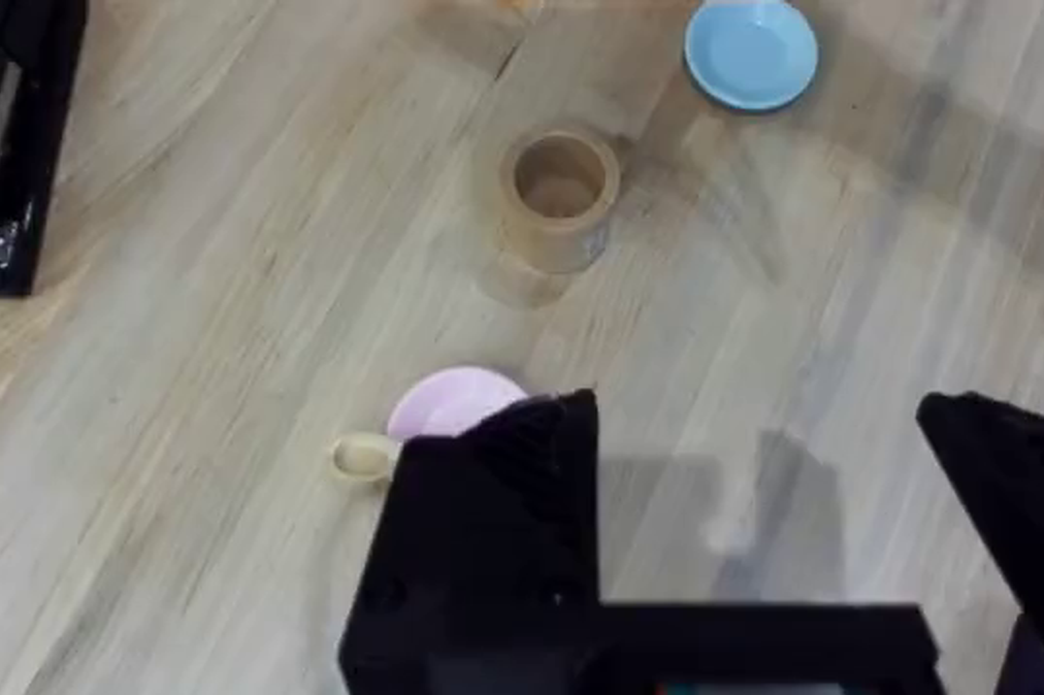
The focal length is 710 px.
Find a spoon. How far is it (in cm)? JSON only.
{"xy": [363, 457], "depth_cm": 34.4}
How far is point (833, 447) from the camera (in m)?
0.38
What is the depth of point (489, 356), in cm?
37.6
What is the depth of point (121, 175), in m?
0.39
